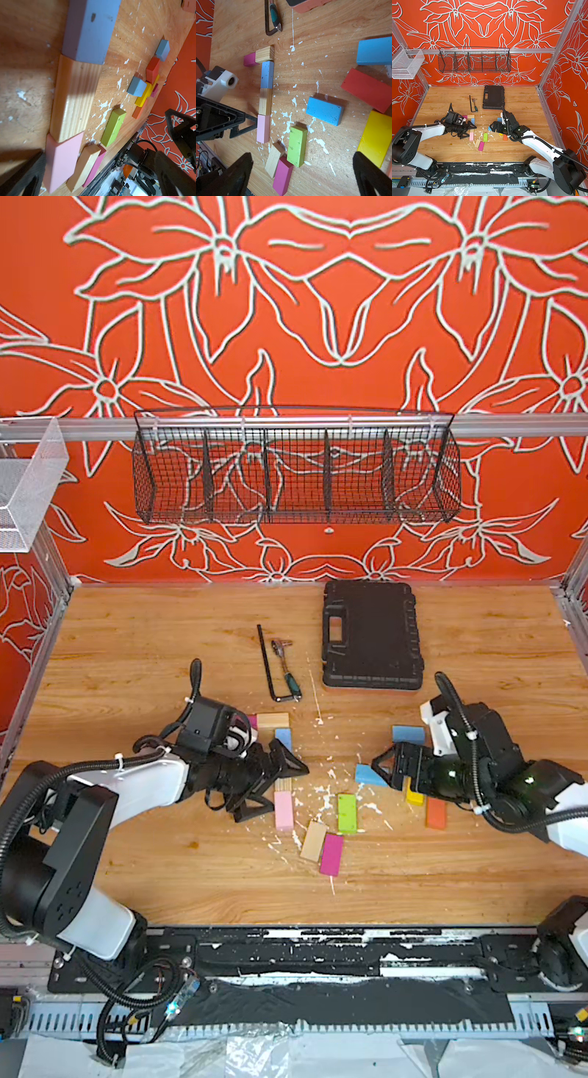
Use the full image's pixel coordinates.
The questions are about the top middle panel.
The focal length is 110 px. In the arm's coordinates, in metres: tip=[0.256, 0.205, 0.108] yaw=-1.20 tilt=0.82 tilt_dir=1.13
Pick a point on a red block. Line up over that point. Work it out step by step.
Red block: pixel (370, 89)
Where the gripper would land: (339, 135)
Gap right in the picture ~ 0.045 m
Gap up in the picture ~ 0.062 m
Picture right, in the arm's axes = (cos(yaw), sin(yaw)) = (cos(-1.20), sin(-1.20)) = (0.362, -0.932)
Picture up, in the arm's axes = (-sin(yaw), cos(yaw)) = (0.932, 0.362)
Move = gap right * picture right + gap up * picture up = 0.045 * (0.362, -0.932) + 0.062 * (0.932, 0.362) = (0.074, -0.019) m
Goal = tip + move = (0.256, 0.205) + (0.074, -0.019) = (0.330, 0.186) m
Distance to move = sqrt(0.074**2 + (-0.019)**2) = 0.076 m
Lined up to begin with (within 0.02 m)? 0.076 >= 0.02, so no
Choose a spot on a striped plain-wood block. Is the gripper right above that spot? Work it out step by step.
Striped plain-wood block: pixel (265, 54)
Where the gripper would land: (339, 135)
Gap right in the picture ~ -0.174 m
Gap up in the picture ~ 0.160 m
Picture right, in the arm's axes = (cos(yaw), sin(yaw)) = (cos(-1.20), sin(-1.20)) = (0.362, -0.932)
Picture up, in the arm's axes = (-sin(yaw), cos(yaw)) = (0.932, 0.362)
Move = gap right * picture right + gap up * picture up = -0.174 * (0.362, -0.932) + 0.160 * (0.932, 0.362) = (0.086, 0.220) m
Goal = tip + move = (0.256, 0.205) + (0.086, 0.220) = (0.342, 0.425) m
Distance to move = sqrt(0.086**2 + 0.220**2) = 0.236 m
Lined up (within 0.02 m)? 0.236 >= 0.02, so no
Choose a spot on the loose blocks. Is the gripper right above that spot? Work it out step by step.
Loose blocks: pixel (324, 110)
Where the gripper would land: (339, 135)
Gap right in the picture ~ -0.018 m
Gap up in the picture ~ 0.036 m
Picture right, in the arm's axes = (cos(yaw), sin(yaw)) = (cos(-1.20), sin(-1.20)) = (0.362, -0.932)
Picture up, in the arm's axes = (-sin(yaw), cos(yaw)) = (0.932, 0.362)
Move = gap right * picture right + gap up * picture up = -0.018 * (0.362, -0.932) + 0.036 * (0.932, 0.362) = (0.027, 0.030) m
Goal = tip + move = (0.256, 0.205) + (0.027, 0.030) = (0.283, 0.235) m
Distance to move = sqrt(0.027**2 + 0.030**2) = 0.040 m
Lined up (within 0.02 m)? 0.040 >= 0.02, so no
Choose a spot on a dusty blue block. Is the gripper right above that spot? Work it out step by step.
Dusty blue block: pixel (267, 74)
Where the gripper would land: (339, 135)
Gap right in the picture ~ -0.164 m
Gap up in the picture ~ 0.112 m
Picture right, in the arm's axes = (cos(yaw), sin(yaw)) = (cos(-1.20), sin(-1.20)) = (0.362, -0.932)
Picture up, in the arm's axes = (-sin(yaw), cos(yaw)) = (0.932, 0.362)
Move = gap right * picture right + gap up * picture up = -0.164 * (0.362, -0.932) + 0.112 * (0.932, 0.362) = (0.045, 0.193) m
Goal = tip + move = (0.256, 0.205) + (0.045, 0.193) = (0.301, 0.398) m
Distance to move = sqrt(0.045**2 + 0.193**2) = 0.198 m
Lined up (within 0.02 m)? 0.198 >= 0.02, so no
